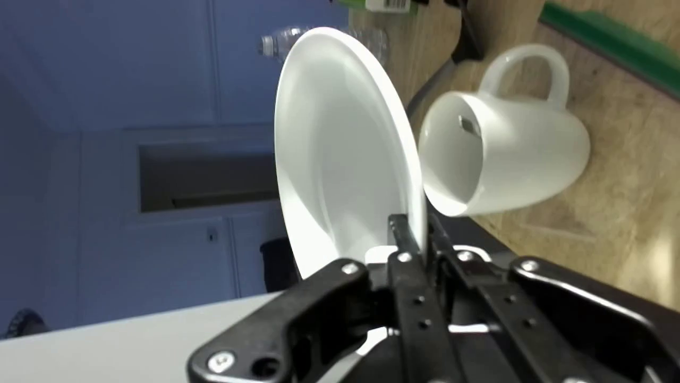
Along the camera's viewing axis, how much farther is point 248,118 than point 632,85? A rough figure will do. 9 ft
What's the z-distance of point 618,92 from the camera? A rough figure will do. 1 ft
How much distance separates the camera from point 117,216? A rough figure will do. 9 ft
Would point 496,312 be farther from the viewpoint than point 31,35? no
